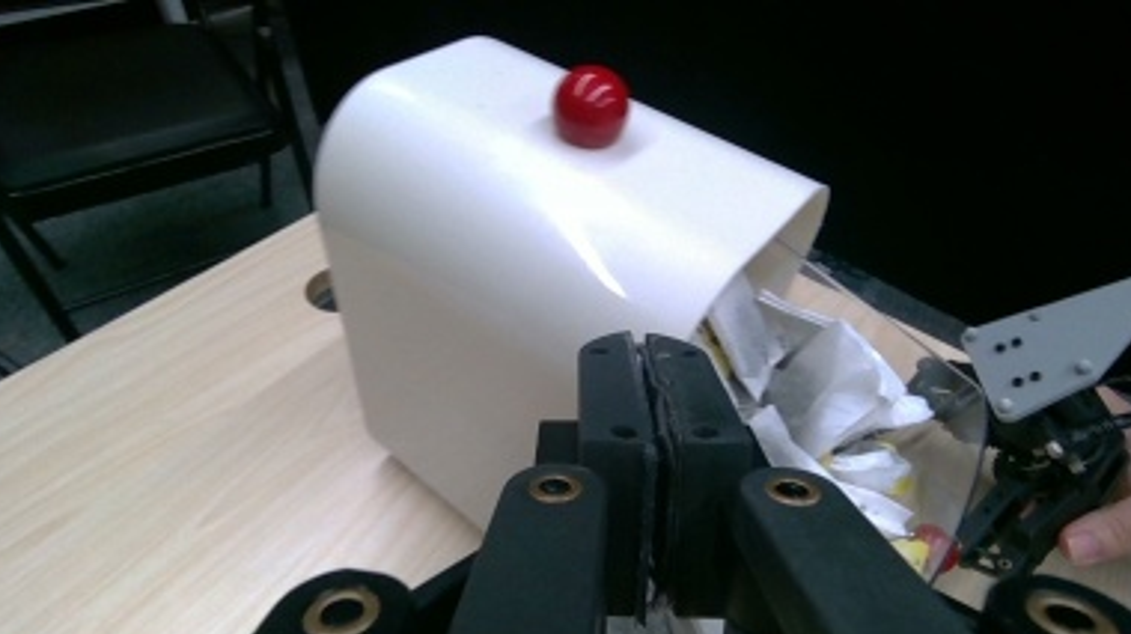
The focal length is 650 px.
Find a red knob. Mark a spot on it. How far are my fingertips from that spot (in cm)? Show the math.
Where the fingertips would meet: at (638, 400), depth ≈ 11.4 cm
Red knob: at (590, 102), depth ≈ 20.4 cm
Forward = object depth − fingertip depth = 20.4 − 11.4 = 9.0 cm
Right of the fingertips ≈ -0.7 cm
Down from the fingertips ≈ -8.8 cm
Distance = √(forward² + right² + down²) = √(9.0² + (-0.7)² + (-8.8)²) = 12.6 cm
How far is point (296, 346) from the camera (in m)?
0.422
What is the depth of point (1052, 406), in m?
0.284
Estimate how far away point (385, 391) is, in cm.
30.5
